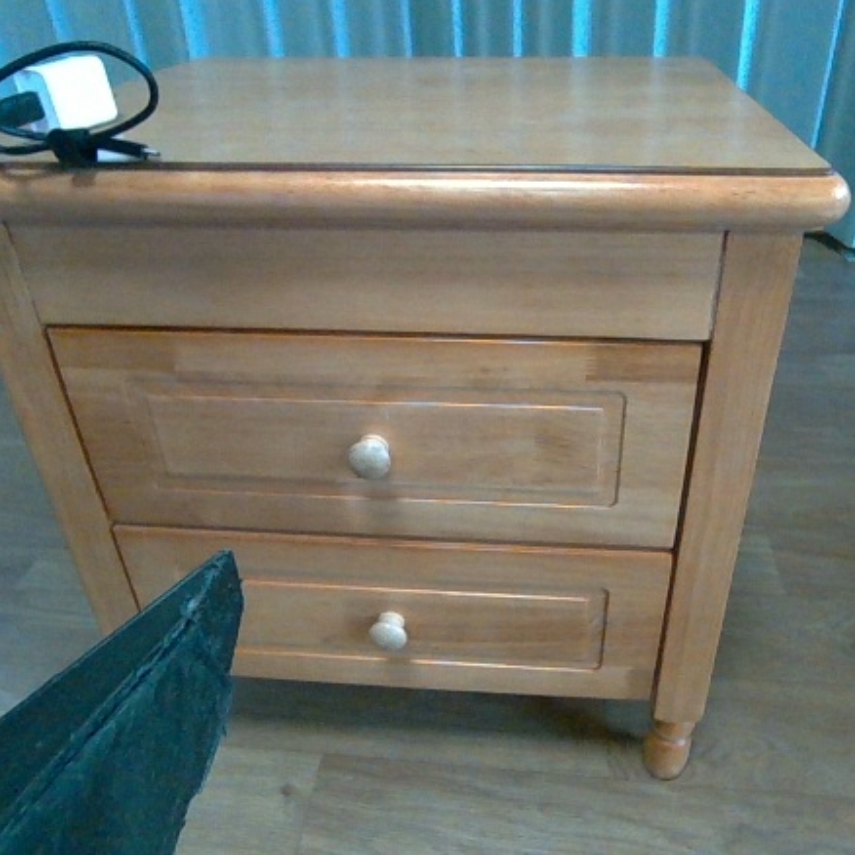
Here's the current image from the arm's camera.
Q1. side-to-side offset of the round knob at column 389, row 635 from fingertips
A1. 2.8 in left

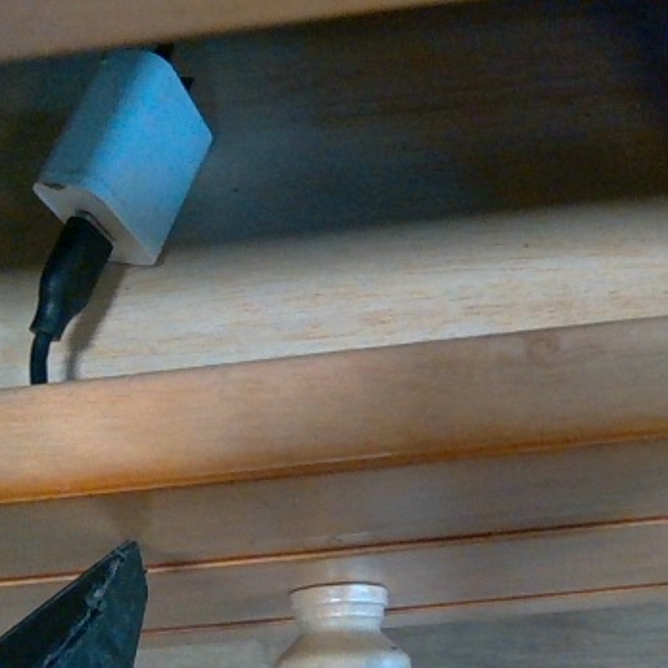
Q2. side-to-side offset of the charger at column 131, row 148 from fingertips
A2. 2.8 in left

